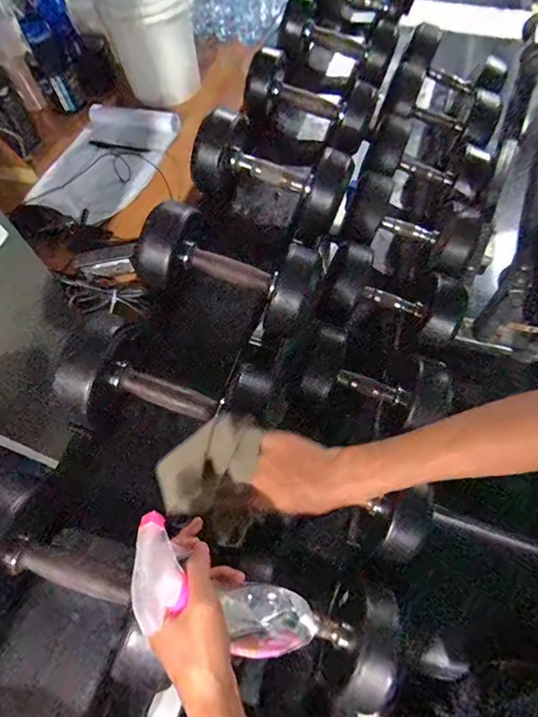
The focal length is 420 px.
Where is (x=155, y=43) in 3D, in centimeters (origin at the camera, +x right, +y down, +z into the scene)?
(-24.1, -66.7, 88.1)

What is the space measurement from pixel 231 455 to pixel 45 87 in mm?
1057

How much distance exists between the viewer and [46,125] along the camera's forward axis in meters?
1.032

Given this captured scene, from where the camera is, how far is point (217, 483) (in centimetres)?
42.1

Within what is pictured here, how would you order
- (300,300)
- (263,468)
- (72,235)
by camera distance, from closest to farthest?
1. (263,468)
2. (300,300)
3. (72,235)

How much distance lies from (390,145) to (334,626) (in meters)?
1.160

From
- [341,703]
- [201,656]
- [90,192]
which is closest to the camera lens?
[201,656]

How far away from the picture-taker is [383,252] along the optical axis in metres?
1.042

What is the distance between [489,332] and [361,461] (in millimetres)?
1193

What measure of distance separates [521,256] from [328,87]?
2.116 ft

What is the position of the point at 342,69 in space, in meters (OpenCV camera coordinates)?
(0.170, -0.670, 0.967)

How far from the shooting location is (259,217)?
0.726 metres

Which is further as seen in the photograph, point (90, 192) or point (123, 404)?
point (90, 192)

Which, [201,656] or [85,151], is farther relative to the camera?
[85,151]

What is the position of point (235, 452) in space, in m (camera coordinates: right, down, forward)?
(-0.034, 0.095, 0.423)

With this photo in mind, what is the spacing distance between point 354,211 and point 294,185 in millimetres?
337

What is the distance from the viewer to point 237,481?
1.377 feet

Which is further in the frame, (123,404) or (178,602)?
(123,404)

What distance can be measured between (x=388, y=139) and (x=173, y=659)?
1254 mm

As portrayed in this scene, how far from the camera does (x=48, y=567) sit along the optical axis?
0.431 m

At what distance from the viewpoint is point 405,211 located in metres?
1.190

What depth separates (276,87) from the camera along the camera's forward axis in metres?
0.796

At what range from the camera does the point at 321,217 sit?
2.208 ft
